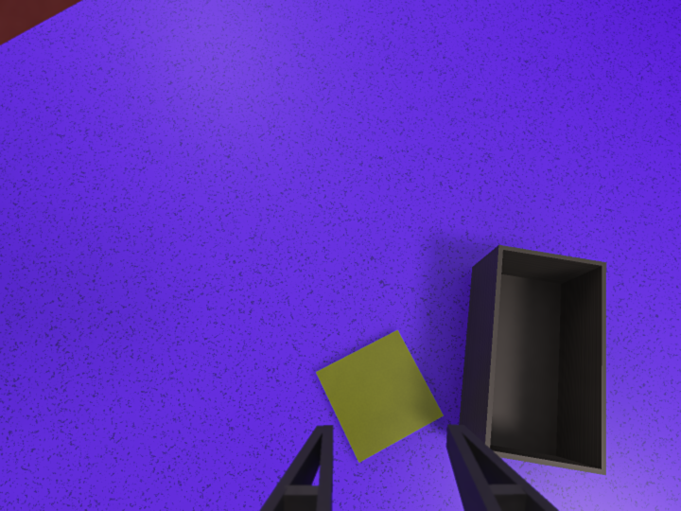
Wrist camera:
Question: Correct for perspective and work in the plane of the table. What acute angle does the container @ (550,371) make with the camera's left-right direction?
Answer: about 81°

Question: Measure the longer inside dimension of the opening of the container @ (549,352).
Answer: about 9.9cm

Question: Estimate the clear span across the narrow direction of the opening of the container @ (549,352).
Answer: about 5.2cm

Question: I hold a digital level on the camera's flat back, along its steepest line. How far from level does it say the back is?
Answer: about 16°

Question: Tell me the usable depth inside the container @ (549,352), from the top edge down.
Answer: about 4.4cm

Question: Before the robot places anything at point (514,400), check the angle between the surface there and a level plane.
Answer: about 0°

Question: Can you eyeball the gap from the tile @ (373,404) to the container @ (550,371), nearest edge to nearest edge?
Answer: about 1.0cm

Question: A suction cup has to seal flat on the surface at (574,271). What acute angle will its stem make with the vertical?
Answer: about 90°

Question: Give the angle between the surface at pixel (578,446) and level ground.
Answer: about 90°

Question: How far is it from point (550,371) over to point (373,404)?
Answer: about 10.5cm

